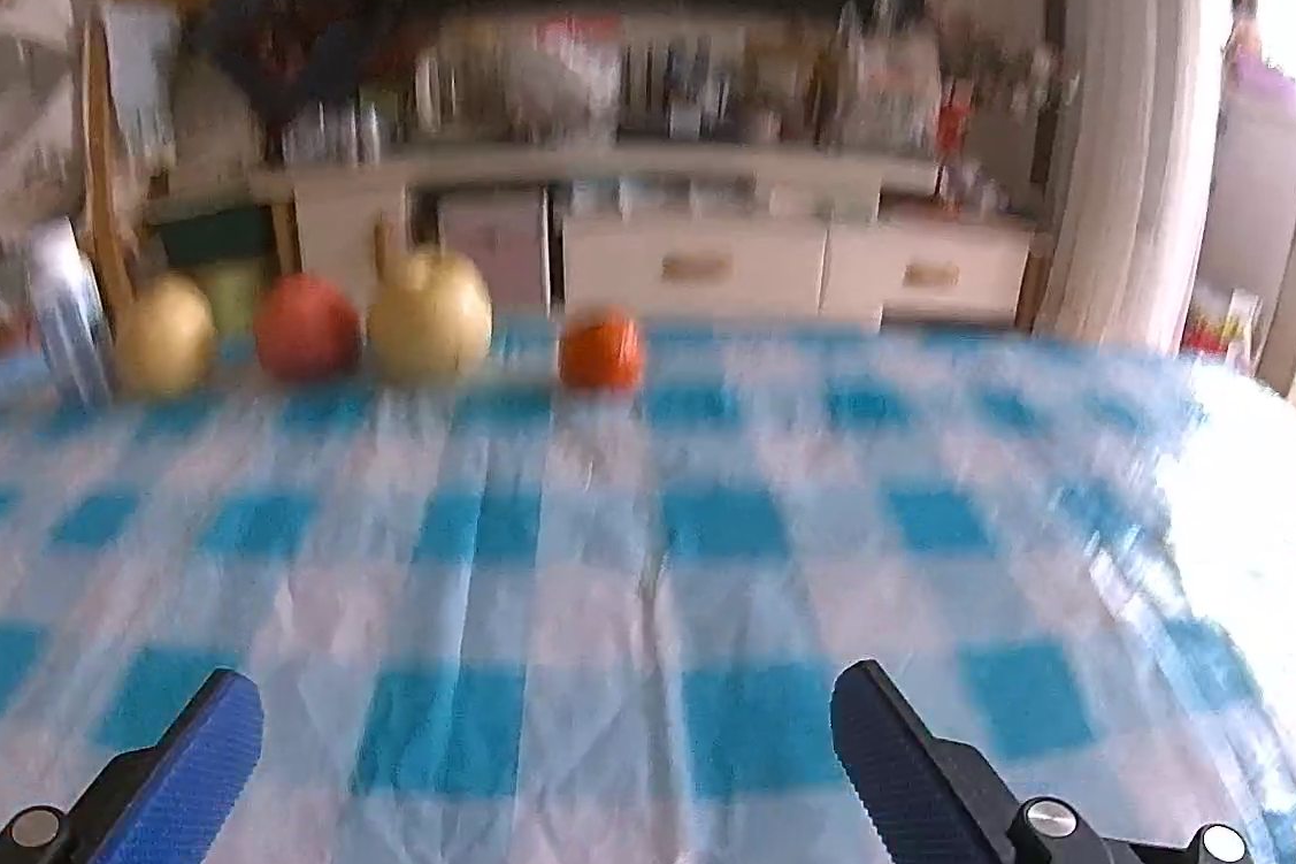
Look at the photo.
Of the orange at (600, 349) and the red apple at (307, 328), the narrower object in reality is the orange.
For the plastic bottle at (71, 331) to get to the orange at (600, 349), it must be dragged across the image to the right.
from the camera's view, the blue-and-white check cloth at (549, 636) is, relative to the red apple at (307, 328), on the right.
